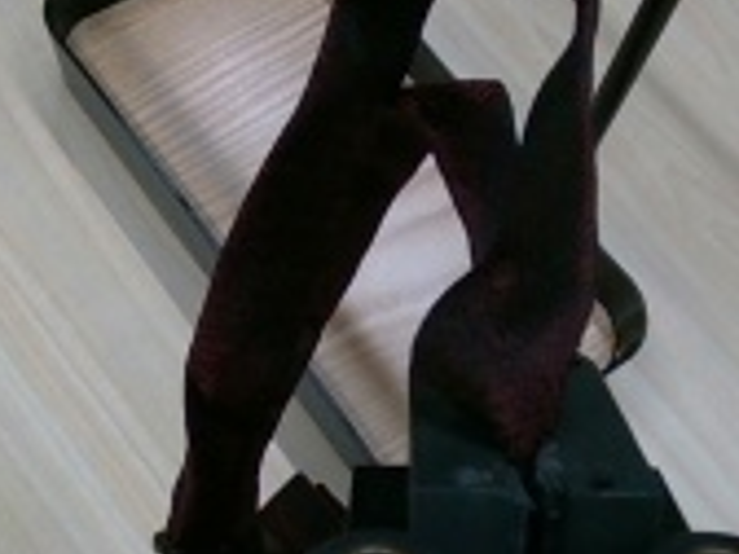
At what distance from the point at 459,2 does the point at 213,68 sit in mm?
98

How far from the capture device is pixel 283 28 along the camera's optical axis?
1.109 ft

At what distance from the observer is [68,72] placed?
31.0 cm

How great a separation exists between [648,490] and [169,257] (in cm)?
24.7

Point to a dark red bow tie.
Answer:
(288, 244)

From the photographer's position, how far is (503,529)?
79 millimetres

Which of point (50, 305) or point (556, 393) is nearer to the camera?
point (556, 393)

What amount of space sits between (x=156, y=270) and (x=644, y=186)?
0.562 feet

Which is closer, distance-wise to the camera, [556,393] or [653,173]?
[556,393]

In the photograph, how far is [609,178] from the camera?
0.340 m

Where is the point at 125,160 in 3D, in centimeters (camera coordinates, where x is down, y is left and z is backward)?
(-3.6, 7.7, -31.1)

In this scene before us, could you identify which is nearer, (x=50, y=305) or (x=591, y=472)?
(x=591, y=472)

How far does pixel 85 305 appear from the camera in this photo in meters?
0.296

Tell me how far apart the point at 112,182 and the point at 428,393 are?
0.795 ft

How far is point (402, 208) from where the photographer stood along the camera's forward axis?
12.46 inches

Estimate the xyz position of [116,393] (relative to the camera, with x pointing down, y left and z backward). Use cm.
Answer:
(3.5, 7.5, -28.6)

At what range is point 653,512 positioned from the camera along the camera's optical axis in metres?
0.076

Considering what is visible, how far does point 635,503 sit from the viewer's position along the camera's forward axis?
76 mm
